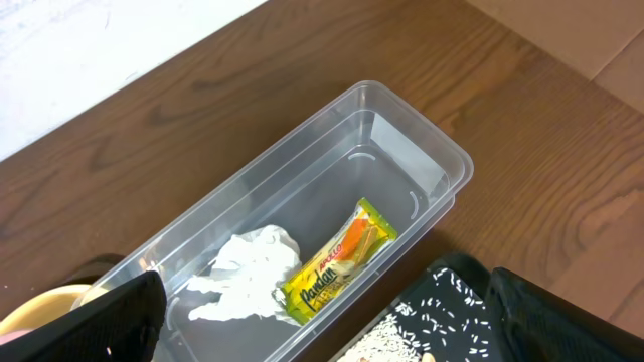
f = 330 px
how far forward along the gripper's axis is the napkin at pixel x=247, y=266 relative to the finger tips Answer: 183 mm.
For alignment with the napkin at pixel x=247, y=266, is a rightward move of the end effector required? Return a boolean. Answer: False
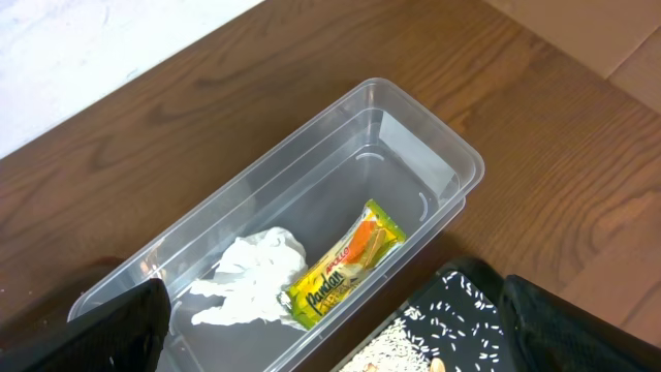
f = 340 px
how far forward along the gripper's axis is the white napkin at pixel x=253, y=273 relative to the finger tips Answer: 181 mm.
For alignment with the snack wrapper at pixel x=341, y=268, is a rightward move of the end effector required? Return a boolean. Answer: True
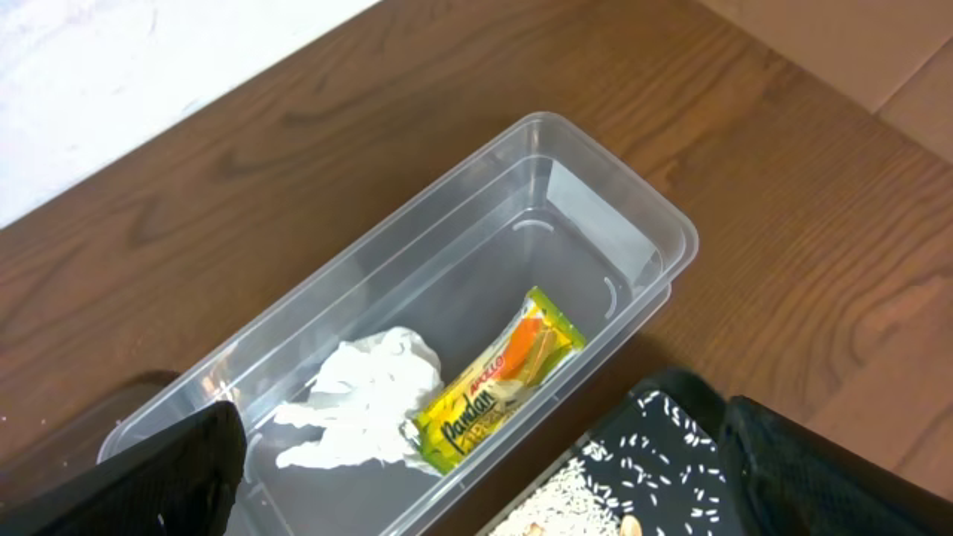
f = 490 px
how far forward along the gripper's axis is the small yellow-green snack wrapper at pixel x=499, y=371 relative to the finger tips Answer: 195 mm.
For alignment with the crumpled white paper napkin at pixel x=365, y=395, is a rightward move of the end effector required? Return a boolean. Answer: False
